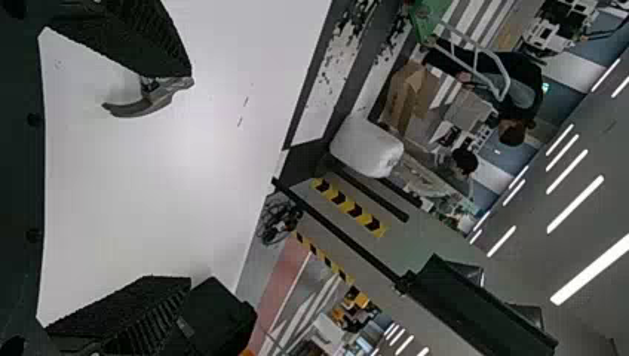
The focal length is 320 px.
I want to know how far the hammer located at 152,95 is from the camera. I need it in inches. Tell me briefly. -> From where the picture was taken, the hammer located at 152,95 is about 13.9 inches away.
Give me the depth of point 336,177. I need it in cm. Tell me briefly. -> Along the camera's viewing axis, point 336,177 is 296.8 centimeters out.
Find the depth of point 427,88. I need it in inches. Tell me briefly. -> The camera sees point 427,88 at a depth of 122.5 inches.
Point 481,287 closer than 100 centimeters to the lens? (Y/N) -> N.
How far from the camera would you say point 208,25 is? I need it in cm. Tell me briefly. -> The z-distance from the camera to point 208,25 is 38.1 centimeters.
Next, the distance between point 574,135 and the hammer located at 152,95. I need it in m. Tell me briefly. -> A string stretched from point 574,135 to the hammer located at 152,95 would measure 11.305 meters.
